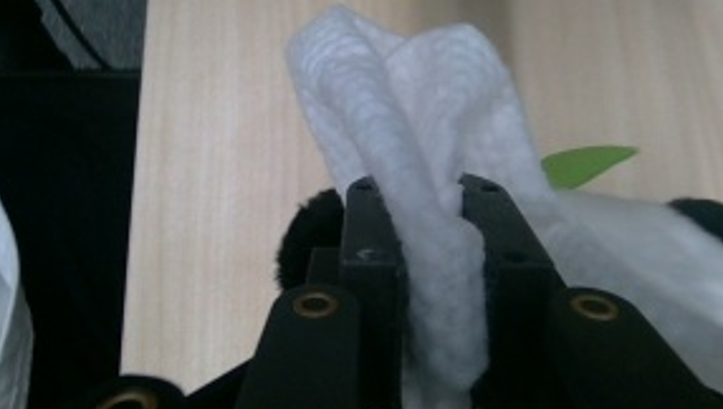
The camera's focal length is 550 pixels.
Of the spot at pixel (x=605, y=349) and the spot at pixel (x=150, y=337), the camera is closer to the spot at pixel (x=605, y=349).
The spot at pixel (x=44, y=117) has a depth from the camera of 0.334 metres.
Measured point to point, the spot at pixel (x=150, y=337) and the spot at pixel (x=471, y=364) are 0.145 metres apart.
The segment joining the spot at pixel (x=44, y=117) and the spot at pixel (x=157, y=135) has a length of 0.178 metres.
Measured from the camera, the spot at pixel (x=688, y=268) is 0.113 metres away.
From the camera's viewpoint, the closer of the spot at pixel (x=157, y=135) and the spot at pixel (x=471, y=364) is the spot at pixel (x=471, y=364).
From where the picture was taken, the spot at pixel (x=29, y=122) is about 0.329 metres away.
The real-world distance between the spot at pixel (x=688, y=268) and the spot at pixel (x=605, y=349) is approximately 0.064 metres.
